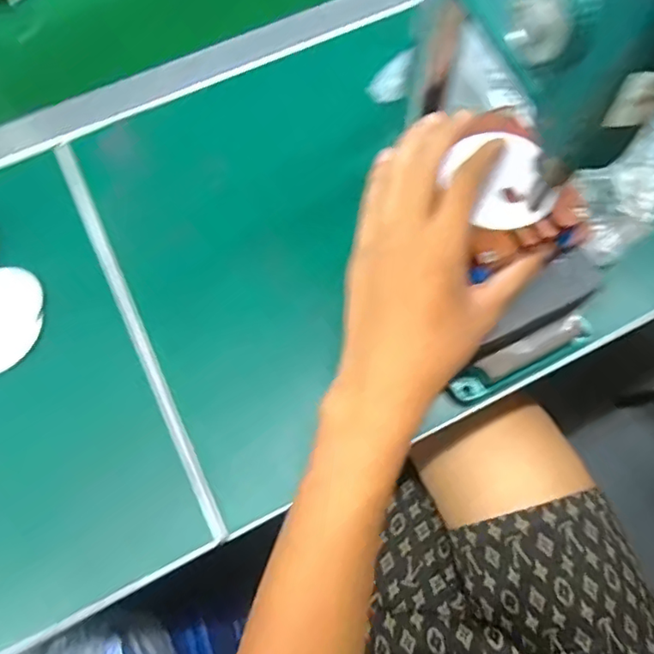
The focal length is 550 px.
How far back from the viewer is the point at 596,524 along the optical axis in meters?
0.44

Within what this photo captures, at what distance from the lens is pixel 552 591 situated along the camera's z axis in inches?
16.42

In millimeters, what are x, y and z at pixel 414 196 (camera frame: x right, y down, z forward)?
(47, -70, 299)

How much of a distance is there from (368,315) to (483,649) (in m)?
0.28

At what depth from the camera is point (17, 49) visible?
635 mm

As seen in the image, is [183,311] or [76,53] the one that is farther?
[76,53]

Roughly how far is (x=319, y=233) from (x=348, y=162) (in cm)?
5.9

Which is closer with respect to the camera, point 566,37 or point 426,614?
point 566,37

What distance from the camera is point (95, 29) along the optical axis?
66.0 cm

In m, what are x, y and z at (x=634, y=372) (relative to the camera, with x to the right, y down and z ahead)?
(0.578, 0.087, 1.032)

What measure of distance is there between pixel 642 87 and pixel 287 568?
0.847 ft

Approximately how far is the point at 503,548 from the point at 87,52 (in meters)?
0.70

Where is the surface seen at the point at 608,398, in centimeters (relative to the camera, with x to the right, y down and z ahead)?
(54.6, 13.9, 106.3)

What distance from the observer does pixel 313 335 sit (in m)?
0.43

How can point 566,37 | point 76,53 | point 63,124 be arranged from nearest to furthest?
point 566,37, point 63,124, point 76,53

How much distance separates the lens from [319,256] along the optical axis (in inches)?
17.10

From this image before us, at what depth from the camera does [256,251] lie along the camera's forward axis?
43.1 centimetres

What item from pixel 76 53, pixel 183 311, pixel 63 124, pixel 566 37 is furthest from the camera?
pixel 76 53

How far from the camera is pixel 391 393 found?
0.976 feet

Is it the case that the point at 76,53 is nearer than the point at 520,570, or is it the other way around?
the point at 520,570

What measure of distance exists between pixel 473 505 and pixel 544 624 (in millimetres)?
99

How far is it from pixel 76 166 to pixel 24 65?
0.999 ft

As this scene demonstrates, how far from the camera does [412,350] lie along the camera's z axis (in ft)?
0.98
